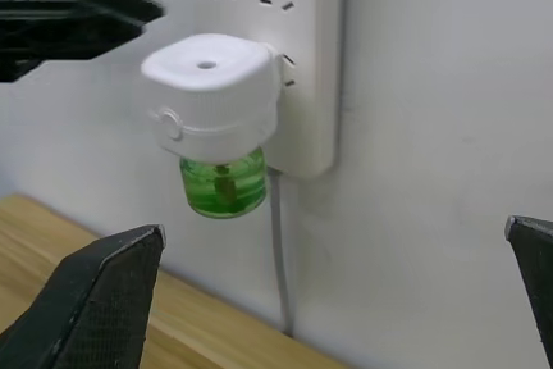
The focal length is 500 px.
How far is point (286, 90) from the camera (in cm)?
28.3
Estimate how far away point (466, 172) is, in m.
0.275
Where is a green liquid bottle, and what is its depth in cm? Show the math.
Position in the image: (228, 190)
Opposite edges: (185, 192), (265, 181)
Size in pixels = √((265 - 185)² + (192 - 181)²) = 81 px
Real size ≈ 4.3 cm
Depth = focal length · real size / size in pixels = 500 · 4.3 / 81 = 26.5 cm
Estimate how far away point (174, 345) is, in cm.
41.0
